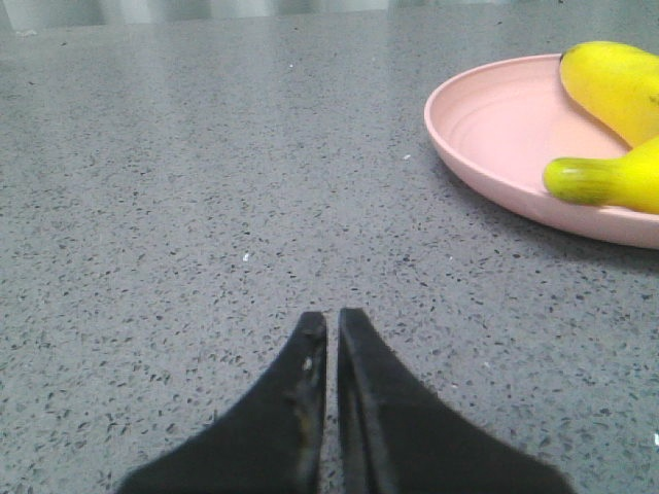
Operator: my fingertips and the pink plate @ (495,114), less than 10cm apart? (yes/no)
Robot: No.
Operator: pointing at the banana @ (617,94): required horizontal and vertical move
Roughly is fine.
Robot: 15cm to the right, 4cm up.
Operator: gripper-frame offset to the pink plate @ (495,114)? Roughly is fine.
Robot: 11cm to the right, 3cm up, 22cm forward.
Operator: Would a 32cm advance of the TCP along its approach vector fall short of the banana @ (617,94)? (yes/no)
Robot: No.
